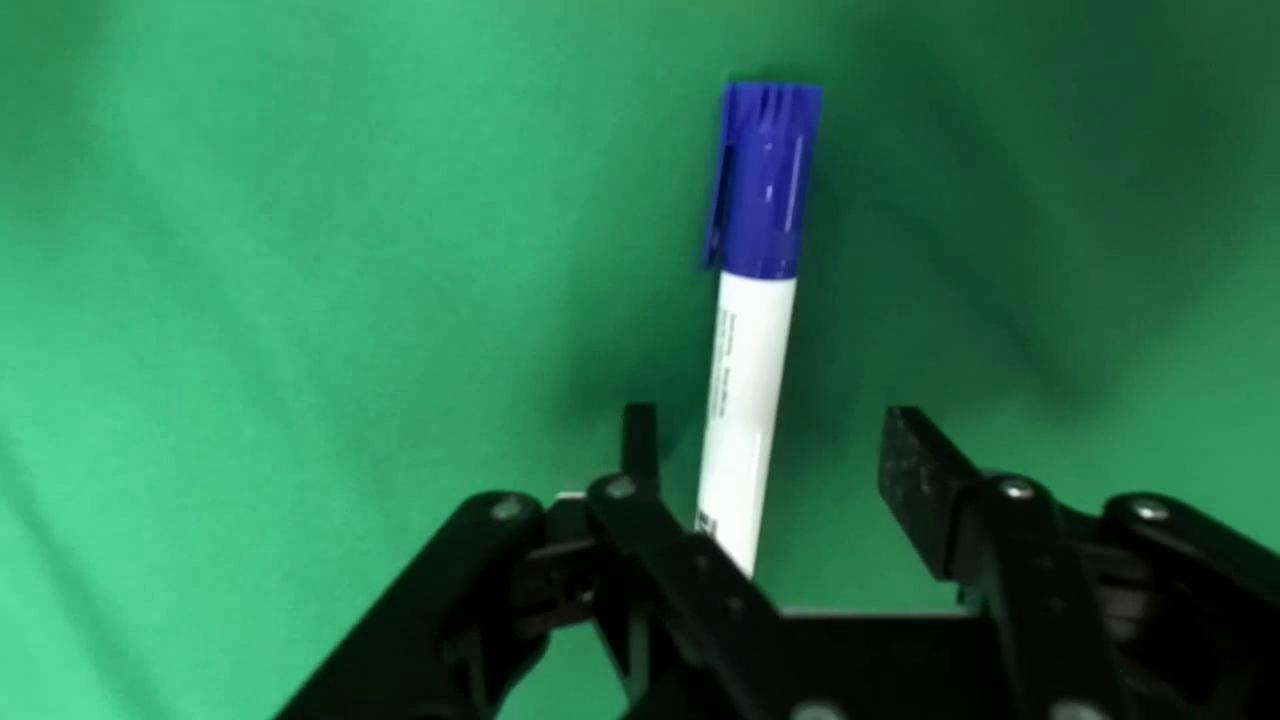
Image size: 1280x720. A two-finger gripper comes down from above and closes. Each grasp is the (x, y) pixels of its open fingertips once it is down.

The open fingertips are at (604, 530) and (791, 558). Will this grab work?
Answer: No

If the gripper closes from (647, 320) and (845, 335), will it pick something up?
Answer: Yes

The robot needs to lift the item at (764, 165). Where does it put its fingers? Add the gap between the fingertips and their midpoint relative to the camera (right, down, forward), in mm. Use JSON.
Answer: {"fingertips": [[663, 329], [830, 338]], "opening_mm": 37, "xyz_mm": [23, -6, 163]}

